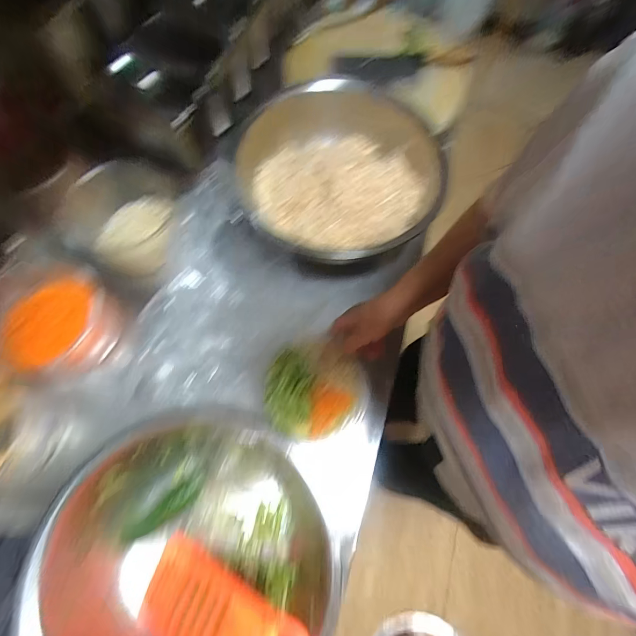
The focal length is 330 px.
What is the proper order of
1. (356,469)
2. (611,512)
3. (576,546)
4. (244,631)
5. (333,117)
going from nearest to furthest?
(611,512)
(576,546)
(244,631)
(356,469)
(333,117)

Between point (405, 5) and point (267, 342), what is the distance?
1194mm

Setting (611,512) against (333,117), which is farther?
(333,117)

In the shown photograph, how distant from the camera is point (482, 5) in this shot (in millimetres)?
1574

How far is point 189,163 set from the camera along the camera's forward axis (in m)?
0.711

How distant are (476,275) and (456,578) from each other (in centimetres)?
160.9

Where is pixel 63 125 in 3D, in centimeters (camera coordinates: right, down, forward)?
(-45.6, -34.5, 58.9)

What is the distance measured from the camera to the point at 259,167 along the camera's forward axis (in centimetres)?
65.1

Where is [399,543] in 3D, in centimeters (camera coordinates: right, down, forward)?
(34.4, 95.4, 138.6)

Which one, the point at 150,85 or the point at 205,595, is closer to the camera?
the point at 205,595

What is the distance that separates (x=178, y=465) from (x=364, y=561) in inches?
49.95

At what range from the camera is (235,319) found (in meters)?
0.533

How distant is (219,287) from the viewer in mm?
527

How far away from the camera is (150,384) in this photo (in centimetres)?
52.0

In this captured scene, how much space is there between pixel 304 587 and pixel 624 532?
1.291 feet

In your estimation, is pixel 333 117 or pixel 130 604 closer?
pixel 130 604

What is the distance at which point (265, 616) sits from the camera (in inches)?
14.22

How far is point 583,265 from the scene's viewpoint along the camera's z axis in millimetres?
199

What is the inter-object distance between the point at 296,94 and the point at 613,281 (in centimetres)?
64.5

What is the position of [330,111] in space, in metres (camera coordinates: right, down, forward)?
(0.026, -0.432, 0.687)

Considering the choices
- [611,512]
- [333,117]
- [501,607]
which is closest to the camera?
[611,512]

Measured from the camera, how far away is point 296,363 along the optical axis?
484mm

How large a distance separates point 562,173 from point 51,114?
0.764m
